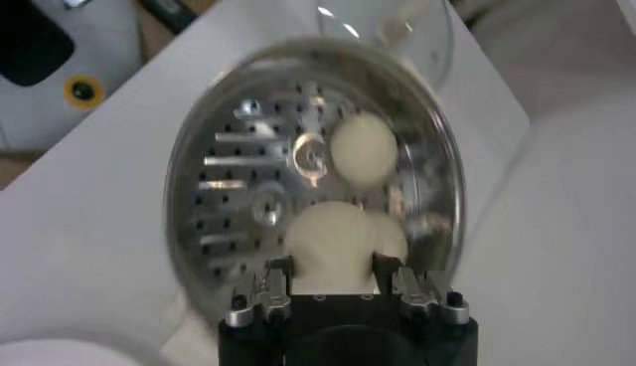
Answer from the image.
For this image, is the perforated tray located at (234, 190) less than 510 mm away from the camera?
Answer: Yes.
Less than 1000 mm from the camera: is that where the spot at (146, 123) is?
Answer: Yes.
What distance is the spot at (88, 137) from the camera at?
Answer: 405 mm.
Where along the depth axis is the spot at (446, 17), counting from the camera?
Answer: 628 mm.
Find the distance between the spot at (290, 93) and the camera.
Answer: 348 mm.
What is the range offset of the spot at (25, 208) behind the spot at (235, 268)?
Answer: 58 mm.
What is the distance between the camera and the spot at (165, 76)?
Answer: 445 mm.
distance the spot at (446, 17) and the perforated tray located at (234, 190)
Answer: 555 mm.
